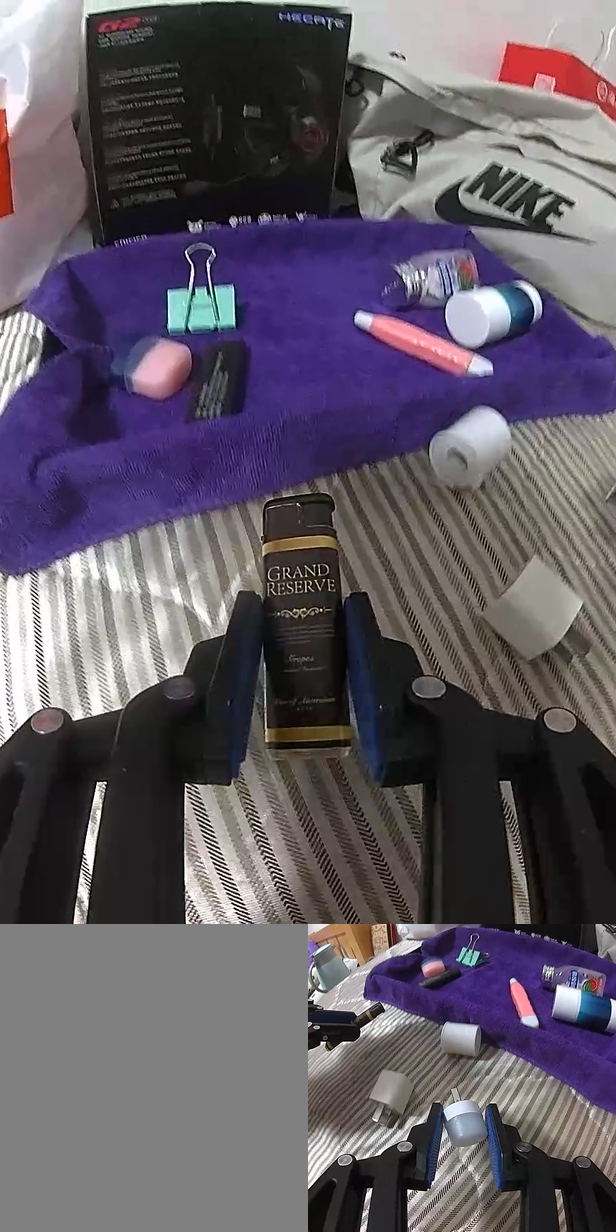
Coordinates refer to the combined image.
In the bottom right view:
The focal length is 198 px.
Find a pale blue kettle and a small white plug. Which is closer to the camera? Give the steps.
Pale blue kettle: at (329, 965), depth ~ 52.5 cm
Small white plug: at (463, 1124), depth ~ 10.1 cm
Compare the depths: 10.1 < 52.5
Closer to the camera: small white plug
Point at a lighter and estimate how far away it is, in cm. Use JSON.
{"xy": [370, 1012], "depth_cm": 19.0}
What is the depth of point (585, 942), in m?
0.272
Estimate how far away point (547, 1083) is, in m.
0.159
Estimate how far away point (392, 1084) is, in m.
0.151
